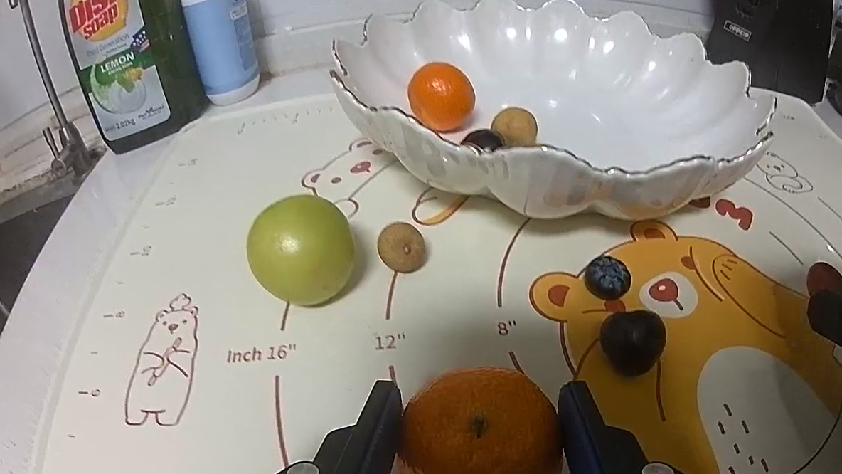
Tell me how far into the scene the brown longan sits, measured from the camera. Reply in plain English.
Roughly 24.9cm.
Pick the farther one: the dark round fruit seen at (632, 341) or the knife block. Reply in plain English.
The knife block, by depth.
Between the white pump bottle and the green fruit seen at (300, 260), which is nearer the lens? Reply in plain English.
The green fruit, I think.
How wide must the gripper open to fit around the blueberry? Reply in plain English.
2.1cm
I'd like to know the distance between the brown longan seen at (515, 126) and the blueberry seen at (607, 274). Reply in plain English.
Approximately 11.2cm.
